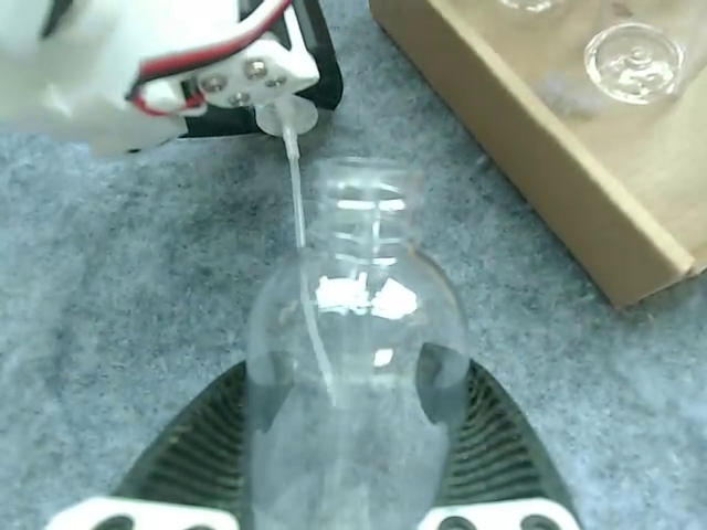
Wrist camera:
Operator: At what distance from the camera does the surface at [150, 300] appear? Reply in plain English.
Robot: The depth is 17.7 cm.
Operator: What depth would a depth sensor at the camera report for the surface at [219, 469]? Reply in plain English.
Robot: It's about 8.7 cm away.
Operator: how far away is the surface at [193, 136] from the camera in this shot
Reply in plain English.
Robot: Close to 16.2 cm.
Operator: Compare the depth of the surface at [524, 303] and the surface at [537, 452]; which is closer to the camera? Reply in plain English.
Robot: Should be the surface at [537, 452].
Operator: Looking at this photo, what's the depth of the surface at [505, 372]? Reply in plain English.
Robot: Roughly 16.2 cm.
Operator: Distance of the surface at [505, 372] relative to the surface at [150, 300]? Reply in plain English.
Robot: Close to 12.4 cm.
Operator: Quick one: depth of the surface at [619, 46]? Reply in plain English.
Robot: Looks like 19.1 cm.
